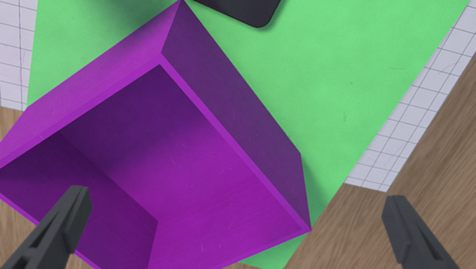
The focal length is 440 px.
end effector lateral offset to the spot at pixel (21, 10)	left: 15.9 centimeters
TCP lateral offset to the bin at pixel (160, 154)	left: 7.1 centimeters
side shift to align with the spot at pixel (462, 19)	right: 15.5 centimeters
